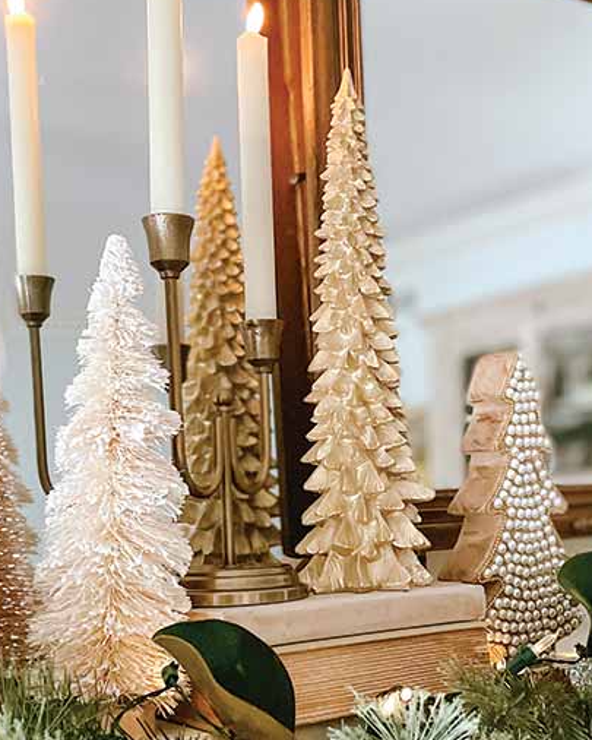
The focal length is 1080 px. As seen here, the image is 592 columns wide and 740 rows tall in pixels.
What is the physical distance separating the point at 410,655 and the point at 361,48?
1.66ft

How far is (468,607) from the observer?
2.33 feet

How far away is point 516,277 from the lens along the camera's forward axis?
1.13 m

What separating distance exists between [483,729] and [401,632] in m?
0.12

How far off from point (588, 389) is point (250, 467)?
0.54 m

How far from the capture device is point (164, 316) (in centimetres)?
85

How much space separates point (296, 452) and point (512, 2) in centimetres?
51

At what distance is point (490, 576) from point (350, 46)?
1.46 ft

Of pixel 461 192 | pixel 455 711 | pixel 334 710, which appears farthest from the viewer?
pixel 461 192

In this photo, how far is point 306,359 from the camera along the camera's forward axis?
870 millimetres

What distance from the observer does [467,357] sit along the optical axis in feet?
3.35

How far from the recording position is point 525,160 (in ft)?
3.66

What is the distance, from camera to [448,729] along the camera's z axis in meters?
0.52

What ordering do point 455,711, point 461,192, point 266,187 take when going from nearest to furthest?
point 455,711
point 266,187
point 461,192

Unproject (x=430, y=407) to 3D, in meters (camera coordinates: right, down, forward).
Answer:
(0.12, 0.03, 0.99)

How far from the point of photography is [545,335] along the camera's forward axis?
3.85 feet

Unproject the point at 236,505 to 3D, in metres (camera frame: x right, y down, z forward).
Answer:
(-0.04, 0.10, 0.76)

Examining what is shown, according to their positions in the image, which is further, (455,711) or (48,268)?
(48,268)

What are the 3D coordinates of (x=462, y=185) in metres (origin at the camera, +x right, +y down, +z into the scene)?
(0.16, -0.18, 1.04)

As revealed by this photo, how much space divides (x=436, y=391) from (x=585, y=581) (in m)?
0.34

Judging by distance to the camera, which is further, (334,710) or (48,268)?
(48,268)

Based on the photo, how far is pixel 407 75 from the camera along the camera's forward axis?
98cm

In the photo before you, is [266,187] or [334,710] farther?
[266,187]
